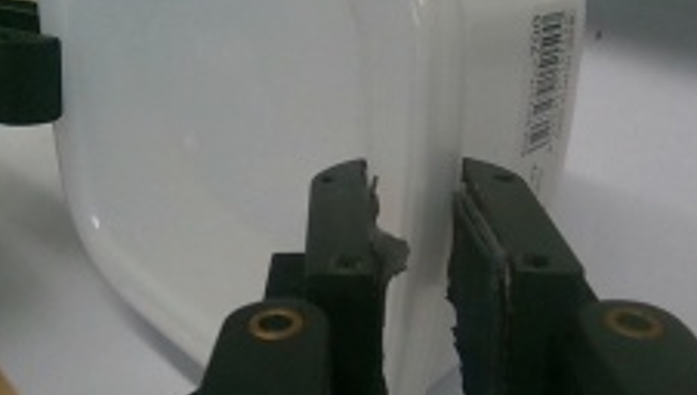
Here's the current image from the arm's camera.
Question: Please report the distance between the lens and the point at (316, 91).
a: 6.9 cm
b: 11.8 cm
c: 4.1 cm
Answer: b: 11.8 cm

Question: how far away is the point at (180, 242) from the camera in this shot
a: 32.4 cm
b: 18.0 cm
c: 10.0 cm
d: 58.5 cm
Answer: b: 18.0 cm

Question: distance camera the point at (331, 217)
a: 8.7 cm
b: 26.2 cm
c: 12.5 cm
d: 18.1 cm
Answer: a: 8.7 cm

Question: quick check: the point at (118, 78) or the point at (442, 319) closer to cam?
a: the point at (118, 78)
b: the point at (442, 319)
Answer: b: the point at (442, 319)

